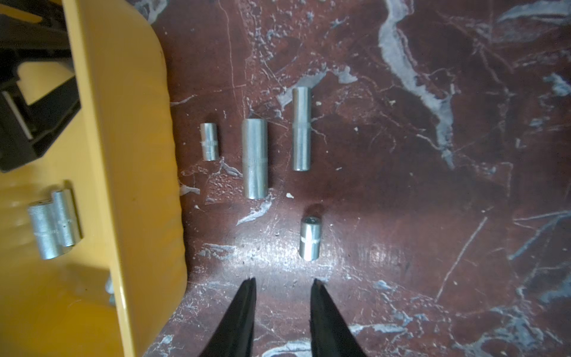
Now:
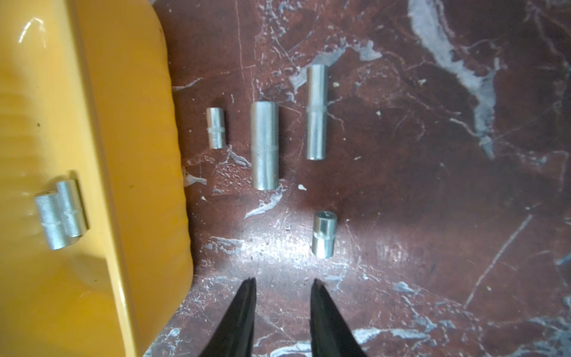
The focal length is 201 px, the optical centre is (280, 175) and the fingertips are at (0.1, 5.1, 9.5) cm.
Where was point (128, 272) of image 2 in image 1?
[129, 277]
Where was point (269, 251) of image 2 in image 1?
[260, 256]
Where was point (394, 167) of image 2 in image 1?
[371, 176]
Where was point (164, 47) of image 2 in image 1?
[164, 68]
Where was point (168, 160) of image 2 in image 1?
[166, 172]
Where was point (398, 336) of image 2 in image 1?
[379, 330]
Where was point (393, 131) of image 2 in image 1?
[369, 144]
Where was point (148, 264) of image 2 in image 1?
[145, 271]
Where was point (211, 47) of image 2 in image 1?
[205, 67]
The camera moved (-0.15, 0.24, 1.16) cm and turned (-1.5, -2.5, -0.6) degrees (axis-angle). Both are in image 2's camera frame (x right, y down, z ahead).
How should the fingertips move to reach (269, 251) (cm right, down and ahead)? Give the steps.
In image 1: (260, 256)
Lens distortion: small
Corrected for the turn = (260, 256) rotated by (1.5, 2.5, 0.6) degrees = (268, 250)
Disparity in x = 268 - 269 = -1 px, too small to triangulate
Estimated depth ~ 14.7 cm
Right of the camera ~ -0.8 cm
Down from the camera ~ 5.2 cm
From the fingertips = (right, down, depth) - fingertips = (-0.8, 5.2, 14.7) - (0.1, 5.1, 9.5) = (-0.9, 0.1, 5.2) cm
Would the fingertips close on that exact spot? no
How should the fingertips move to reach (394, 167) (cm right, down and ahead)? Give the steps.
In image 1: (371, 176)
Lens distortion: small
Corrected for the turn = (371, 176) rotated by (1.5, 2.5, 0.6) degrees = (382, 172)
Disparity in x = 382 - 394 = -12 px
Pixels from centre = 382 - 280 = 102 px
Depth = (focal length * move right - pixels from centre * move ahead) / disparity = (201 * (-0.15) - 102 * 1.16) / (-12) = (-30.15 - 118.32) / (-12) = -148.47 / (-12) = 12.4 cm
Right of the camera = (x - centre x) * depth / focal length = (394 - 280) * 12.4 / 201 = 7.0 cm
Down from the camera = (y - centre y) * depth / focal length = (167 - 175) * 12.4 / 201 = -0.5 cm
From the fingertips = (right, down, depth) - fingertips = (7.0, -0.5, 12.4) - (0.1, 5.1, 9.5) = (6.9, -5.6, 2.9) cm
Would the fingertips close on that exact spot? no
